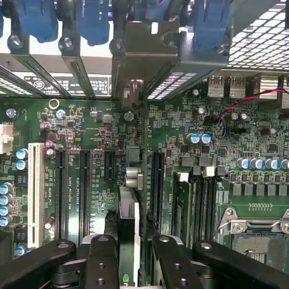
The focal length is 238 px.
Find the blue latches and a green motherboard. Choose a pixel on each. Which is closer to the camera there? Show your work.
Blue latches: pixel (91, 17), depth ~ 8.2 cm
Green motherboard: pixel (178, 120), depth ~ 20.6 cm
Comparison: 8.2 < 20.6
Closer to the camera: blue latches
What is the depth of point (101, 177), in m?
0.206
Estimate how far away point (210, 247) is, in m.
0.099
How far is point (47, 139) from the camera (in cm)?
20.1
